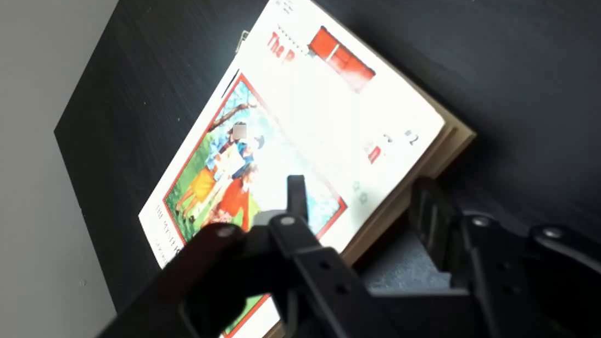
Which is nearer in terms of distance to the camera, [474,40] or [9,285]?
[474,40]

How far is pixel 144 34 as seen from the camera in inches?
14.64

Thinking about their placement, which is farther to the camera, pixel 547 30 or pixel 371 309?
pixel 547 30

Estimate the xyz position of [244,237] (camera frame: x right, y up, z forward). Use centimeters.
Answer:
(-1.7, -2.1, 12.4)

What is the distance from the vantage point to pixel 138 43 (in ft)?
1.239

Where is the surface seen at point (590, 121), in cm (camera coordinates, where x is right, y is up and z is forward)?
(11.9, 2.0, 17.0)

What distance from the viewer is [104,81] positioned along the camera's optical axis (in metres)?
0.413

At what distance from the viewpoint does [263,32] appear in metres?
0.227

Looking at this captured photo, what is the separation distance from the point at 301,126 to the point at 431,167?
0.067 metres

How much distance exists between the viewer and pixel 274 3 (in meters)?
0.223

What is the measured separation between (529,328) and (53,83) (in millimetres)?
703

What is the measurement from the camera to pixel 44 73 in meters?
0.604

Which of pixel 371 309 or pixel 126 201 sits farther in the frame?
pixel 126 201

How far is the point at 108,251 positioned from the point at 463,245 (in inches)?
14.50

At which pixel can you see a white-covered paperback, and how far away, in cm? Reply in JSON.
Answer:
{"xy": [259, 126], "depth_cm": 22.6}

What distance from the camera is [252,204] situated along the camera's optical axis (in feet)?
0.742

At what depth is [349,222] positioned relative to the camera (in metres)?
0.182
